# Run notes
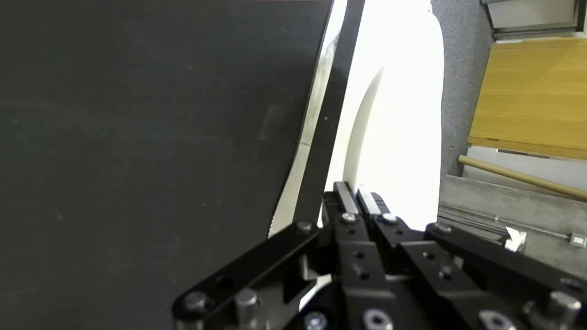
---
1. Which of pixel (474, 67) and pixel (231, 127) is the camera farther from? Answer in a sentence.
Pixel (474, 67) sits farther back.
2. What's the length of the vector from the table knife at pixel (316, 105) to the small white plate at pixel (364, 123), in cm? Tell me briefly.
6 cm or so.
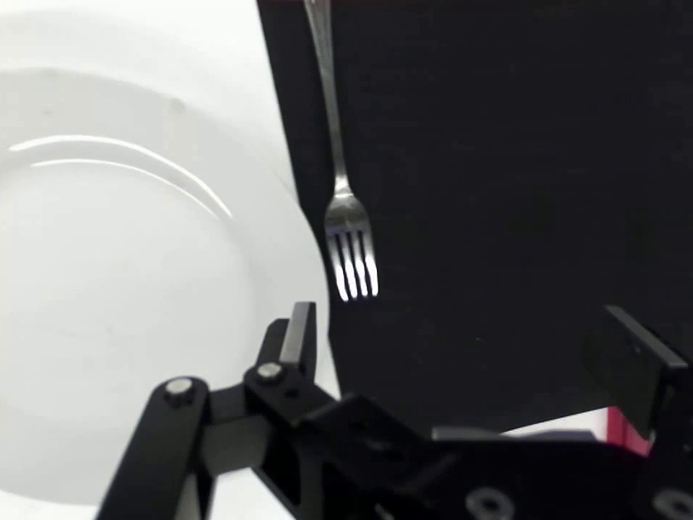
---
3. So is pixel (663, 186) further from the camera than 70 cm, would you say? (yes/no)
no
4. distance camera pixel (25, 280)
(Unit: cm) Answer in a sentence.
The camera is 26 cm from pixel (25, 280).
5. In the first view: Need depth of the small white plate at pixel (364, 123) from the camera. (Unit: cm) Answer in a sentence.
The small white plate at pixel (364, 123) sits about 17 cm away.
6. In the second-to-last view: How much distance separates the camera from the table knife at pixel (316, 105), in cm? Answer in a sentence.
The depth is 23 cm.
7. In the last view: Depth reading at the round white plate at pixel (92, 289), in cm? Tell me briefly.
27 cm or so.
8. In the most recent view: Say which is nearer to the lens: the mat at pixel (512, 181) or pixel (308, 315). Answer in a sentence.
Pixel (308, 315) is the nearer one.
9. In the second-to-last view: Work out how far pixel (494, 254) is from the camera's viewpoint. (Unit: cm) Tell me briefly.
Looks like 10 cm.
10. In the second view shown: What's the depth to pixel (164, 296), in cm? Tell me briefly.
Somewhere near 27 cm.
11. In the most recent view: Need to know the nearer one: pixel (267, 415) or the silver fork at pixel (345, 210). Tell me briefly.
Closer: pixel (267, 415)
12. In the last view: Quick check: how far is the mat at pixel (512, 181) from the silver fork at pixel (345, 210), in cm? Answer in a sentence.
It's about 10 cm.
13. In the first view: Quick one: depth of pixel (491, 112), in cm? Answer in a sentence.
It's roughly 322 cm from the lens.
